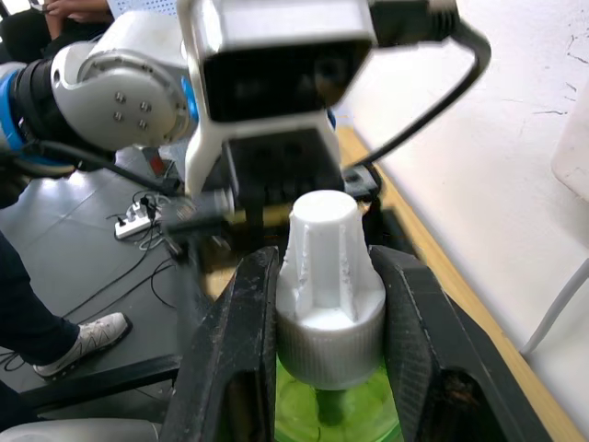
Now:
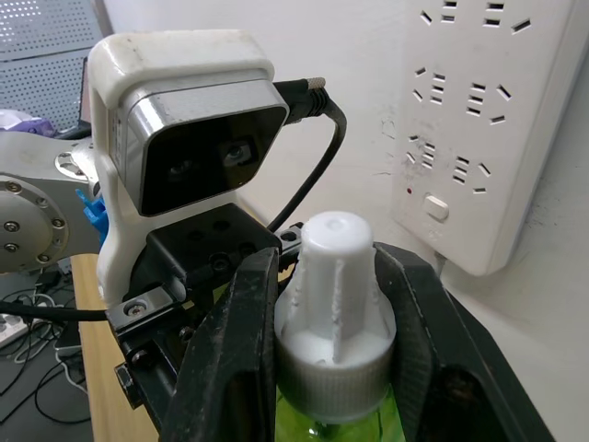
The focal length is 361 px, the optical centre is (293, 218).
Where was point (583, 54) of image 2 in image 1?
out of view
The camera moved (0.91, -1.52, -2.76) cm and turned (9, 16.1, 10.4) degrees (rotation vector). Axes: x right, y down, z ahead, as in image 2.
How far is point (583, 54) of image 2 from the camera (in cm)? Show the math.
Same point in image 1: out of view, so can't triangulate
Depth ≈ 15.5 cm
